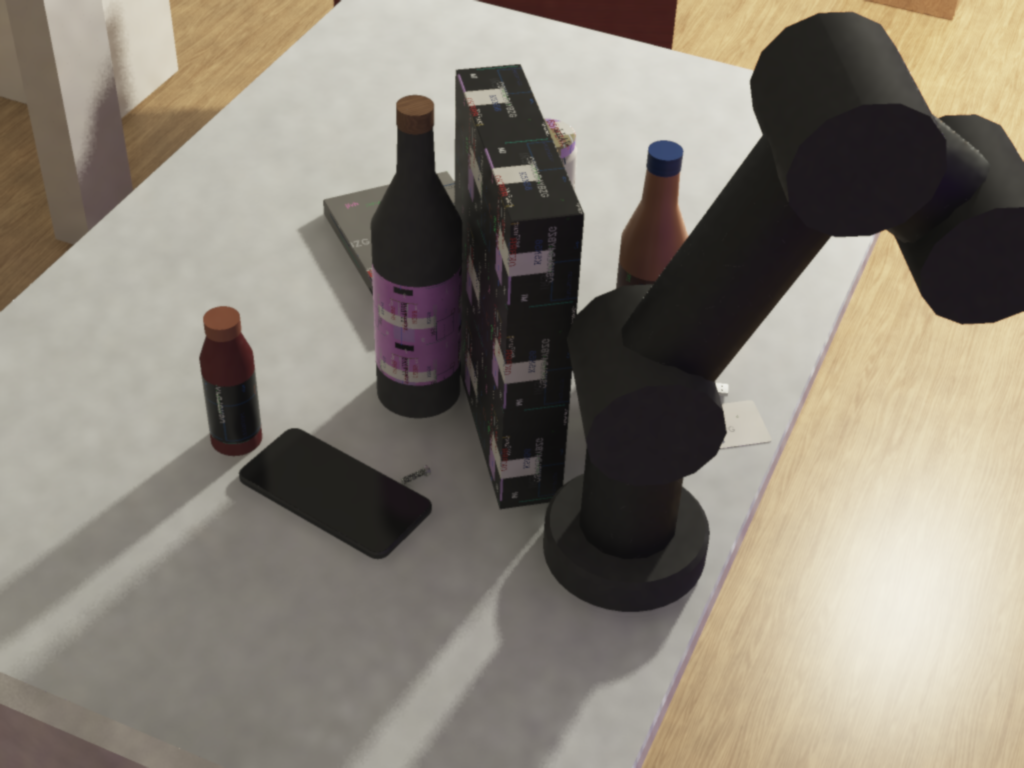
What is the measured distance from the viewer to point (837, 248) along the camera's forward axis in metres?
1.572

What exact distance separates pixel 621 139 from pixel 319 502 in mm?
631

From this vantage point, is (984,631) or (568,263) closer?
(568,263)

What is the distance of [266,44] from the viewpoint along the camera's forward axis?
3340mm

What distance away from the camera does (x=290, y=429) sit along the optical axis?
1.341 m

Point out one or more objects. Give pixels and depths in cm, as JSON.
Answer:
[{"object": "bottle", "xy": [417, 276], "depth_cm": 125.9}]

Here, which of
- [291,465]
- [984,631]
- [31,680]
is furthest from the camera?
[984,631]

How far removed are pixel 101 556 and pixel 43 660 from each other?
107 mm

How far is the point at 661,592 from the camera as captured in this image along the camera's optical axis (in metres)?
1.200

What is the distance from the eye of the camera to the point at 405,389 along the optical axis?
1.346m

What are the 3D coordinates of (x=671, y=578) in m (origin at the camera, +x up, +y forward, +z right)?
(-0.152, 1.198, 0.124)

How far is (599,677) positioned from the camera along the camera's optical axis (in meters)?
1.167

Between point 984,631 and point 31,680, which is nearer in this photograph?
point 31,680

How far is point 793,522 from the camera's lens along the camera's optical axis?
2355 millimetres

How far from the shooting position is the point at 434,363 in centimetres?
132.8

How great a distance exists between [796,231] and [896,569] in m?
1.399

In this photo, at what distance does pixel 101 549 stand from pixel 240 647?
0.157m

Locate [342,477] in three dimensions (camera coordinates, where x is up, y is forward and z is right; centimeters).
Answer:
(-7.9, 130.1, -14.3)
